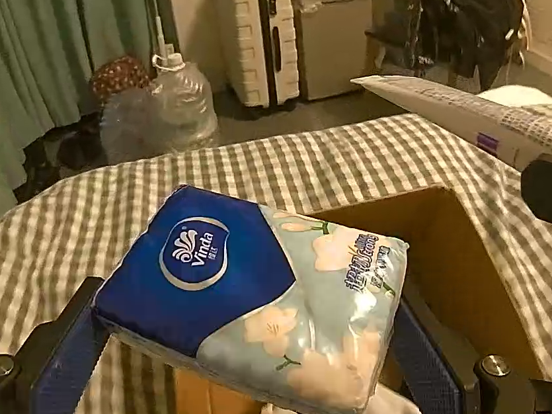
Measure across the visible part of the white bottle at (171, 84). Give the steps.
Physical size ≈ 22.6 cm
Edges: (150, 89), (206, 78)
Apparent size = √((206 − 150)² + (89 − 78)²) = 57 px
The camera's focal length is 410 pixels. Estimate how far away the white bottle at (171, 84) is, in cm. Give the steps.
Distance = focal length × physical size ÷ apparent size = 410 × 22.6 ÷ 57 = 162.6 cm
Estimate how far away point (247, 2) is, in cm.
158.3
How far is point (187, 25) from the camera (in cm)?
198.6
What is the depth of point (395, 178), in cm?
41.6
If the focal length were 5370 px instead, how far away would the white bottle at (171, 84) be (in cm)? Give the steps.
Distance = focal length × physical size ÷ apparent size = 5370 × 22.6 ÷ 57 = 2129.2 cm
